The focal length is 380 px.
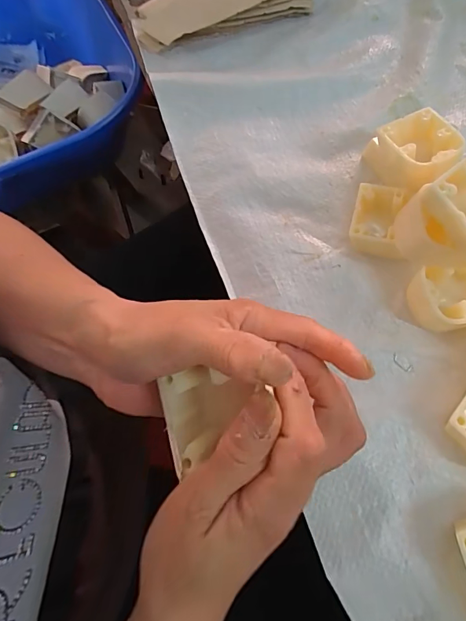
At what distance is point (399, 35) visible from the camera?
13.48 inches

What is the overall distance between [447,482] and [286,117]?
1.029ft

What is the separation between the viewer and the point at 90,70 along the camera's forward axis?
1.989 ft

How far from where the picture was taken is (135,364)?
0.207m

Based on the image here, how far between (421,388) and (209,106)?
30.0 centimetres

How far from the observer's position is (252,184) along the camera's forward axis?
0.314 metres

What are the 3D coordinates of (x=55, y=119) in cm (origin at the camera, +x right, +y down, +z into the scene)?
(-22.7, -25.8, 51.2)

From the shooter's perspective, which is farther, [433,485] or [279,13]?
[279,13]

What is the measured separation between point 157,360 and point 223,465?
0.174 ft

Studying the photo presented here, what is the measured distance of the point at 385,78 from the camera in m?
0.331

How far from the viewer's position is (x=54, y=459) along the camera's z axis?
0.918ft

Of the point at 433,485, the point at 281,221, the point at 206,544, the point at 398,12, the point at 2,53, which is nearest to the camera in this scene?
the point at 206,544

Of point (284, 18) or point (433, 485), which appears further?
point (284, 18)

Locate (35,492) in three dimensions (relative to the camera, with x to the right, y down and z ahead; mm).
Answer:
(-100, 90, 273)

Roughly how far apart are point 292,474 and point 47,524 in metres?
0.160

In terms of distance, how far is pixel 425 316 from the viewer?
0.832 ft

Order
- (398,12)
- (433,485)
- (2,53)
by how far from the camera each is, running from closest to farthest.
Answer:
(433,485) → (398,12) → (2,53)

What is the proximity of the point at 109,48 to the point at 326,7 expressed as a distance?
1.705ft

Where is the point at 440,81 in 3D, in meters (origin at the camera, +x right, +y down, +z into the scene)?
(0.215, -0.235, 0.316)

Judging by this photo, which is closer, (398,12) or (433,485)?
(433,485)

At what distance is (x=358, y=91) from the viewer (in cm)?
32.9

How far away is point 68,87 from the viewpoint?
52.7 centimetres

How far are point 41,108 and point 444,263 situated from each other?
1.693 feet
